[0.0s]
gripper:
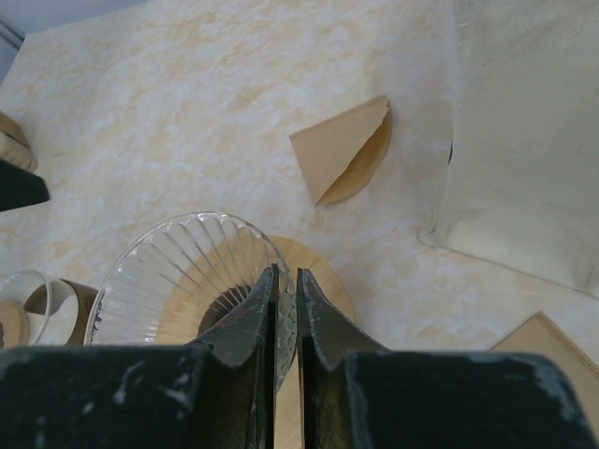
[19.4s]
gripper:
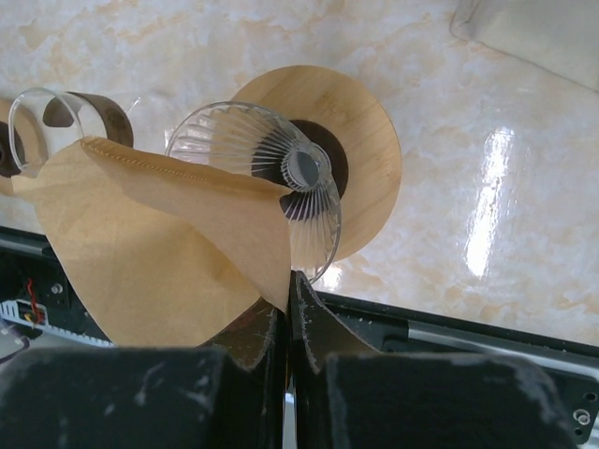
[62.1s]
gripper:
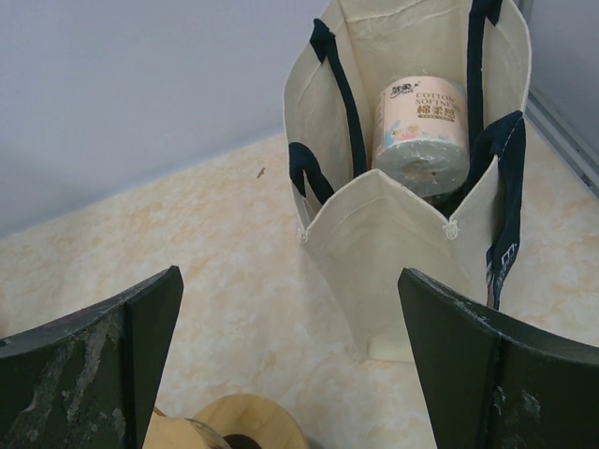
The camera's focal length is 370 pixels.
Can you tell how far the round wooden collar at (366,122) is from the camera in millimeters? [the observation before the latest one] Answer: 203
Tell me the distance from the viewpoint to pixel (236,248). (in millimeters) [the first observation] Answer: 181
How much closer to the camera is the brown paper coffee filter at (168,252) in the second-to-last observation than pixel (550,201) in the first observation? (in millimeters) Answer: 88
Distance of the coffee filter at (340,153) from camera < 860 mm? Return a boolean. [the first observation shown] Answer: True
